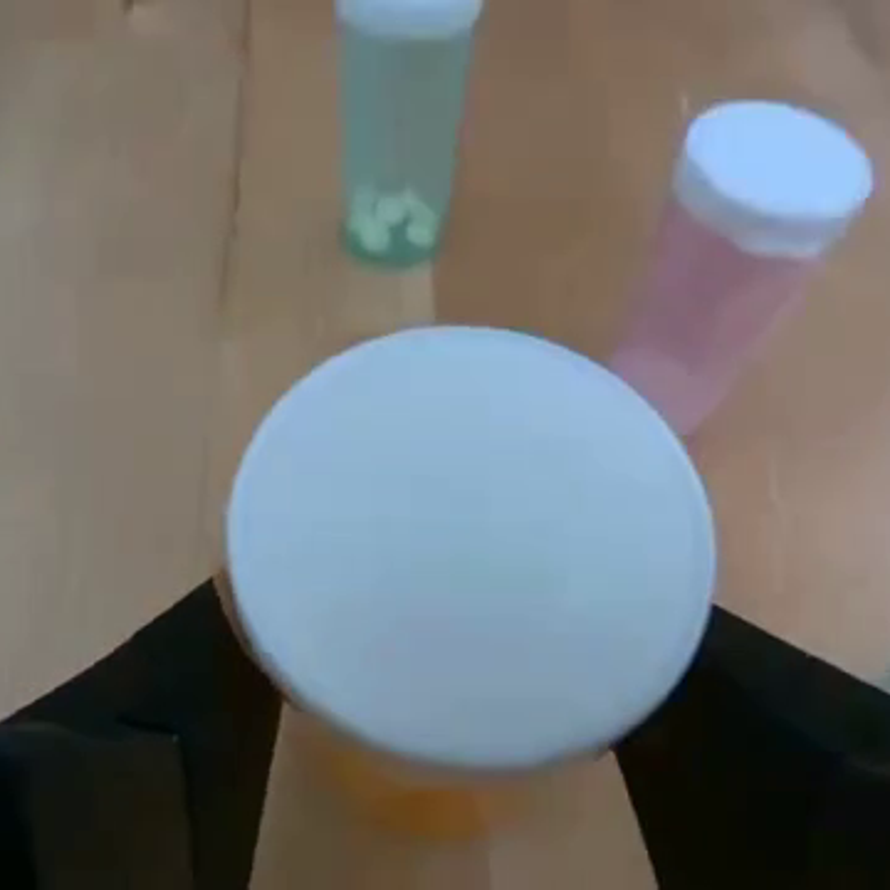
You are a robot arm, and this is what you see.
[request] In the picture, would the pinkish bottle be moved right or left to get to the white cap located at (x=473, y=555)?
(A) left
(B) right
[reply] A
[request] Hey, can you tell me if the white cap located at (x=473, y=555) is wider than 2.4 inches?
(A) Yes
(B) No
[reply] B
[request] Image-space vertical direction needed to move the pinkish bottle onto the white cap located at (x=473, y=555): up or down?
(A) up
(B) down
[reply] B
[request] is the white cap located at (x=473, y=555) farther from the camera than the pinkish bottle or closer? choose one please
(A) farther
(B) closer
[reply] B
